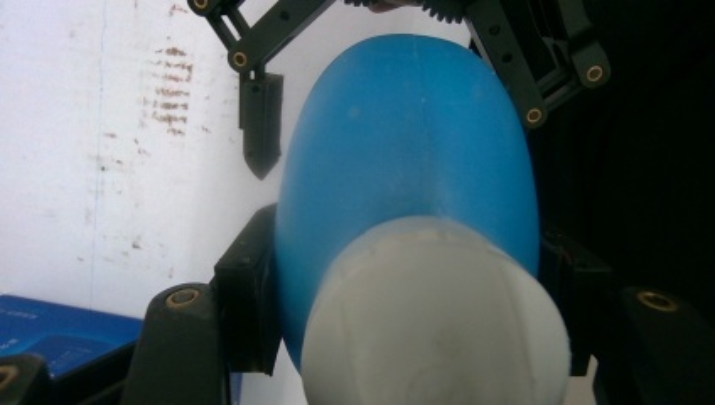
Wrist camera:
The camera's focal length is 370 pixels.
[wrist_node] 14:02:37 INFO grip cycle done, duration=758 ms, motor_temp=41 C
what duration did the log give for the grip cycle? 758 ms
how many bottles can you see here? just one
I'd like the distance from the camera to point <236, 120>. Depth: 31.9 cm.
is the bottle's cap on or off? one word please on
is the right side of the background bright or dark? very dark
